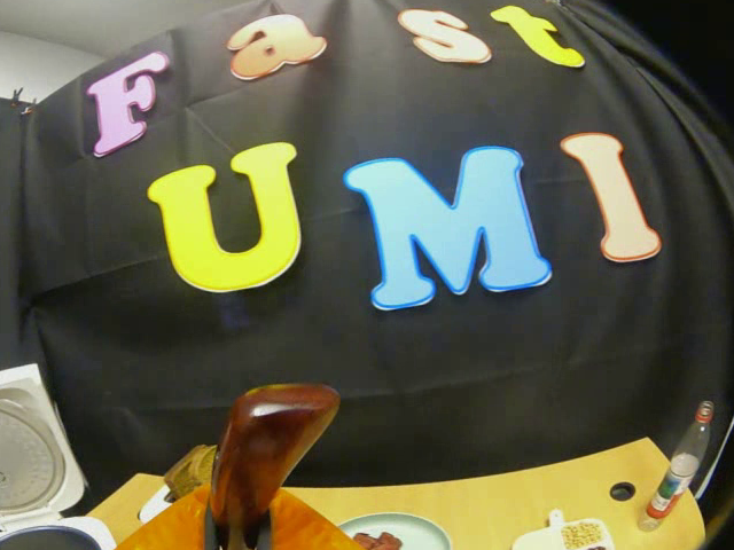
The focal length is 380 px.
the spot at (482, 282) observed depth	674mm
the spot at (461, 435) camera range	666mm
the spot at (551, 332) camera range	652mm
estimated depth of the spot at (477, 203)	674mm
